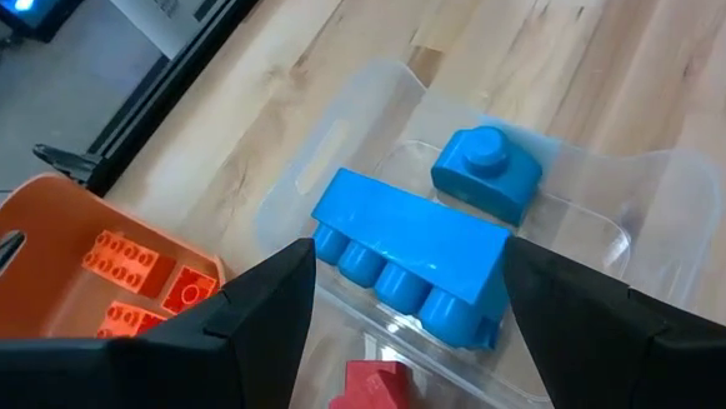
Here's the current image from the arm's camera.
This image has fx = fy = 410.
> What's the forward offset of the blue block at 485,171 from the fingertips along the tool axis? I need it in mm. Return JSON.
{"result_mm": 127}
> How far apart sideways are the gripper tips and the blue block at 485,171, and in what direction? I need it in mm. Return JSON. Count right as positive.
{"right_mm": 55}
